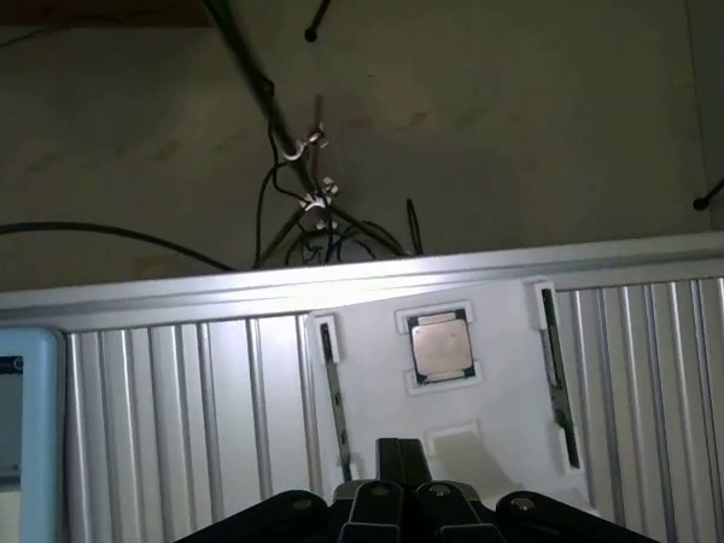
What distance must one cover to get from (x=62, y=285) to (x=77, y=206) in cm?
20.8

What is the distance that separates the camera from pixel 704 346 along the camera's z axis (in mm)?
382

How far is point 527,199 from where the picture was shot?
1253mm

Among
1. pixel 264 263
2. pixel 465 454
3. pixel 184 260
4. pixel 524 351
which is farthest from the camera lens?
pixel 184 260

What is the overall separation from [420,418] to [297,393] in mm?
98

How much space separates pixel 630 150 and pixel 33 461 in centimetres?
142.2

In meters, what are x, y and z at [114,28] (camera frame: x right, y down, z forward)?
(-0.672, -0.659, 1.283)

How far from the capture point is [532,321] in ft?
1.20

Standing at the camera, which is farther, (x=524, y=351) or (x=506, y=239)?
(x=506, y=239)

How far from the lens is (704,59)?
1266 millimetres

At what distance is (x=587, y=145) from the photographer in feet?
4.18

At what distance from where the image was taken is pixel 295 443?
1.228 ft

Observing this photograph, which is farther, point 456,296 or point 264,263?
point 264,263

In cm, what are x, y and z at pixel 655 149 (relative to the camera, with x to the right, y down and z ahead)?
(80.0, -33.3, 127.7)

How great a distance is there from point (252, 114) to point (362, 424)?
1092 mm

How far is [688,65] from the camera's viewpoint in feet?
4.28

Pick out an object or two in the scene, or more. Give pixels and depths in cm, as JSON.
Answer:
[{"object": "square processor chip", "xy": [438, 345], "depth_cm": 35.8}, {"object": "white holder", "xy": [485, 456], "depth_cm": 31.1}]

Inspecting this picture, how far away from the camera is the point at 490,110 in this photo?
1280mm
